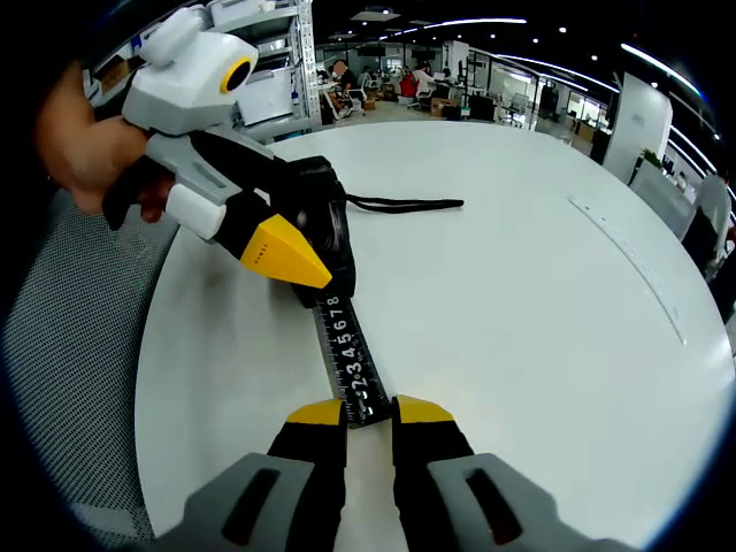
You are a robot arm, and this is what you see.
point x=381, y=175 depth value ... 0.296 meters.
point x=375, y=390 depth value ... 0.116 meters.
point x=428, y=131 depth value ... 0.458 meters.
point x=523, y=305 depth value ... 0.159 meters.
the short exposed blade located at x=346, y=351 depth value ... 0.131 meters.
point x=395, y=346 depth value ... 0.145 meters.
